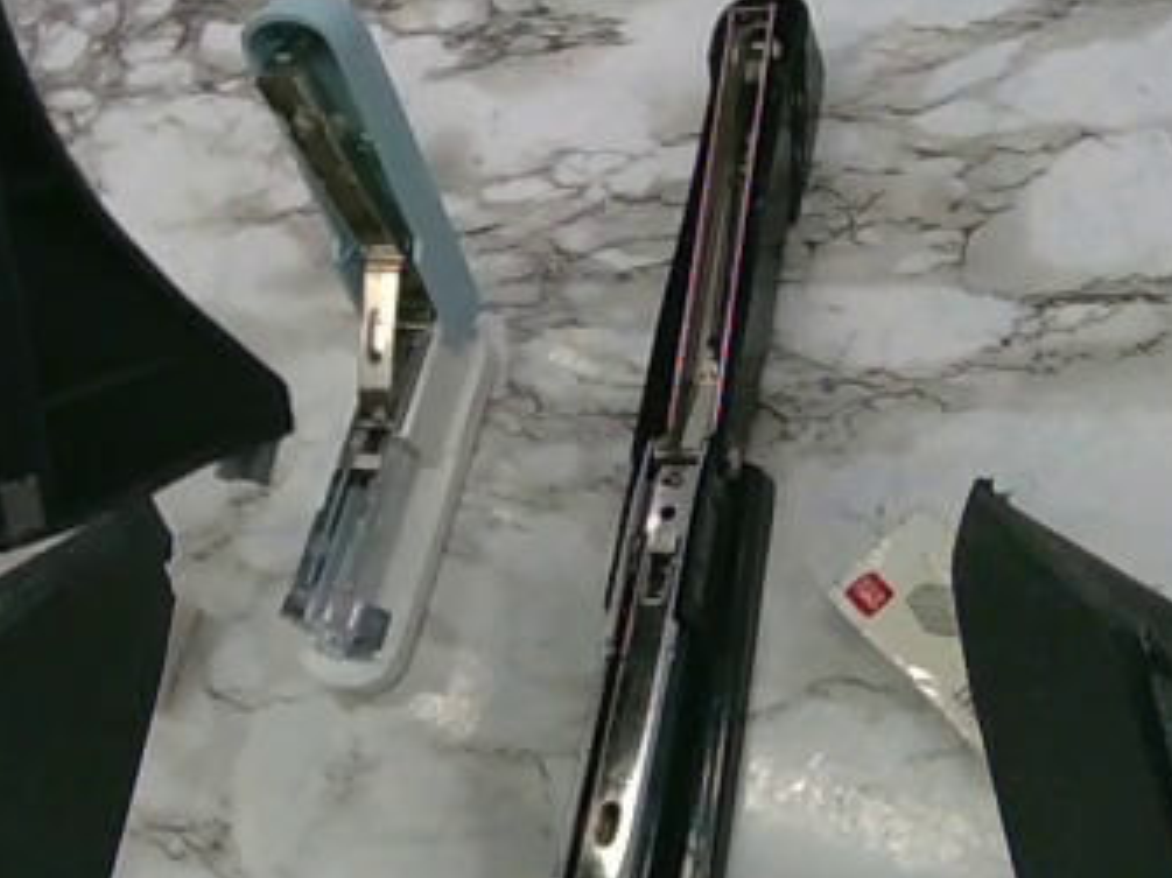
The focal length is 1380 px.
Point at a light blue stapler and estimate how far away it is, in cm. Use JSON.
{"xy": [365, 390], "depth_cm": 36.4}
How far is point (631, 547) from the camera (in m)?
0.319
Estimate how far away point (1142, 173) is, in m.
0.345
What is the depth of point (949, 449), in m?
0.330
